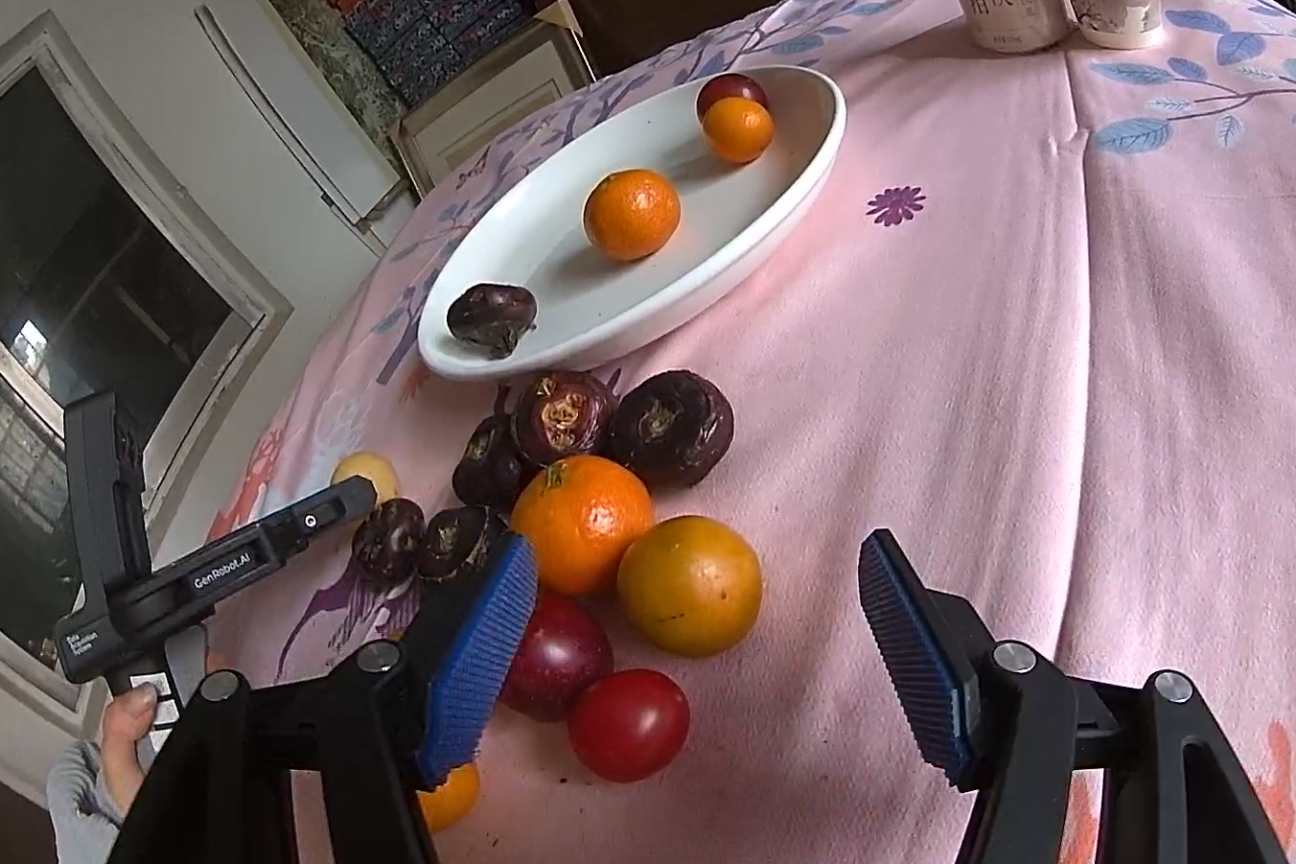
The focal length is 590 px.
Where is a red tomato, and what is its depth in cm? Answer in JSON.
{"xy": [629, 724], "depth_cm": 12.1}
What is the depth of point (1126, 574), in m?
0.103
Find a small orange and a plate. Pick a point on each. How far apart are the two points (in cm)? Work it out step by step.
Small orange: at (635, 209), depth: about 25.8 cm
Plate: at (528, 256), depth: about 35.8 cm
Gap across the image: about 7.9 cm
Depth gap = 35.8 - 25.8 = 10.0 cm
Distance = sqrt(gap across the image^2 + depth gap^2) = sqrt(7.9^2 + 10.0^2) = 12.7 cm
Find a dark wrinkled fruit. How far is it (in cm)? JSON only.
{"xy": [672, 430], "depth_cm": 18.3}
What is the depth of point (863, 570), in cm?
11.2
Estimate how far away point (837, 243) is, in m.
0.230
